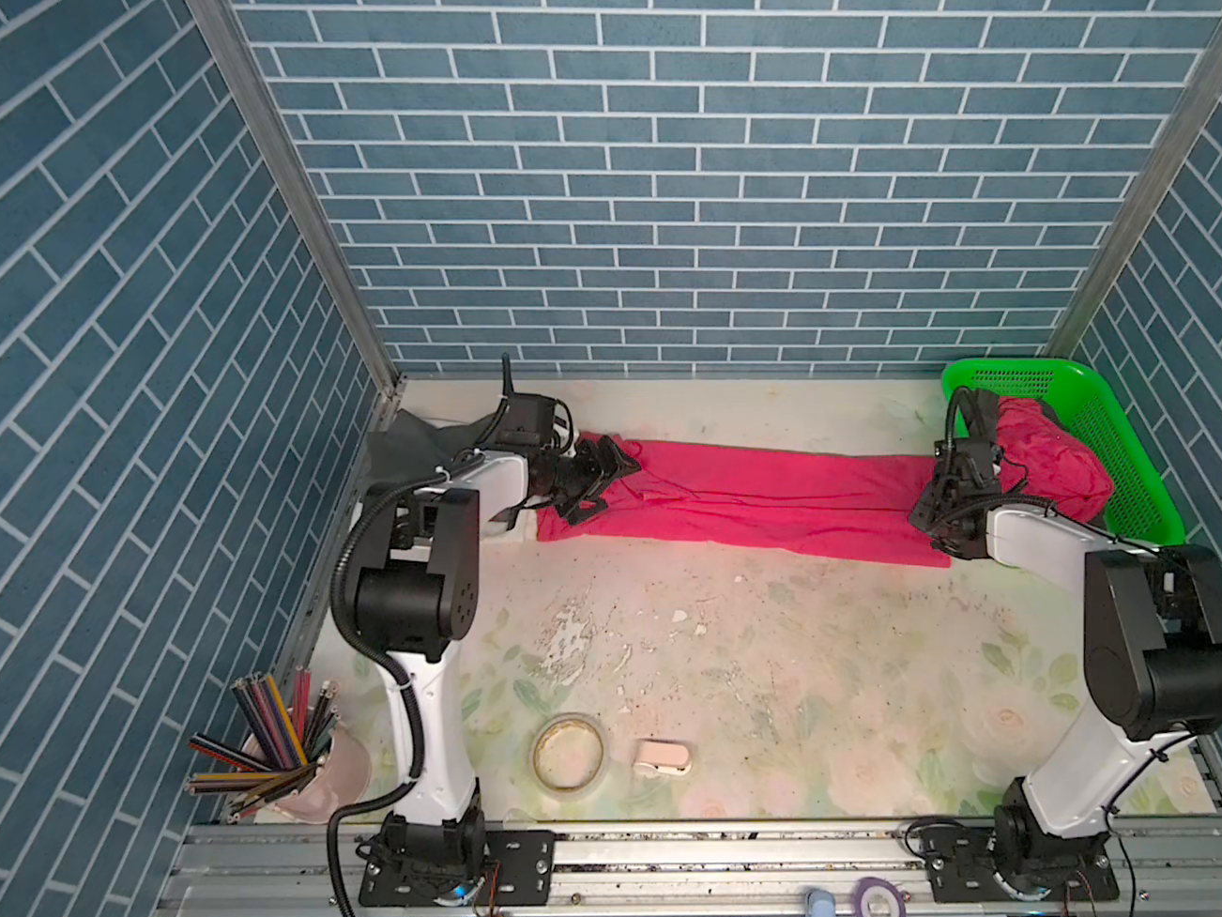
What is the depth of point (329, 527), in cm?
109.1
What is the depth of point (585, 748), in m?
0.838
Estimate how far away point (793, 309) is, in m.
1.161
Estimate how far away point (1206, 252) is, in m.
0.889
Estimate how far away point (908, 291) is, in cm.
113.8
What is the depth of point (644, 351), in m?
1.227
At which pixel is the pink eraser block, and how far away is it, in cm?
(653, 752), 80.7 cm
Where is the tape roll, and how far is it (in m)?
(569, 752), 0.835 m
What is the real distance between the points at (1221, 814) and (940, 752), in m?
0.328
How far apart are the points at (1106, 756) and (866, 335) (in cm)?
78.6
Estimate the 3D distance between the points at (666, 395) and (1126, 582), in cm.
81.9
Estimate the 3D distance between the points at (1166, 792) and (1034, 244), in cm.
76.1
